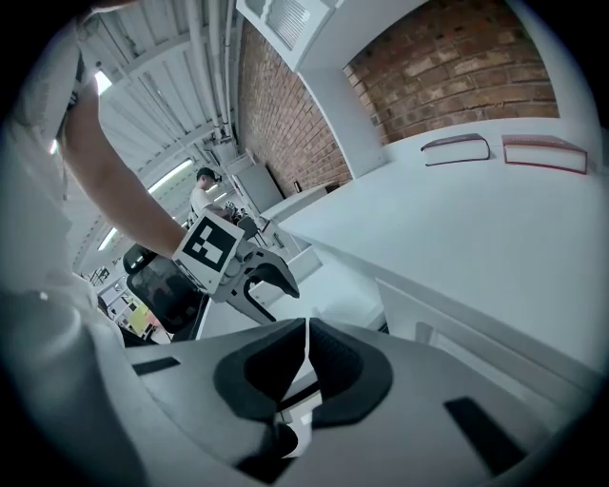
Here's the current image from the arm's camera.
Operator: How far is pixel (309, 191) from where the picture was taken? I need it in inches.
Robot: 47.3 inches
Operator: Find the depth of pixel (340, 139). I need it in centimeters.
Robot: 46.5 centimeters
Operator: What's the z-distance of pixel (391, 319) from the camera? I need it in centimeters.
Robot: 13.9 centimeters
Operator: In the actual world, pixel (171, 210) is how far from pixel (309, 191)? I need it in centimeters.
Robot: 466.5 centimeters
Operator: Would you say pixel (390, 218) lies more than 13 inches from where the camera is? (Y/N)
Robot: N
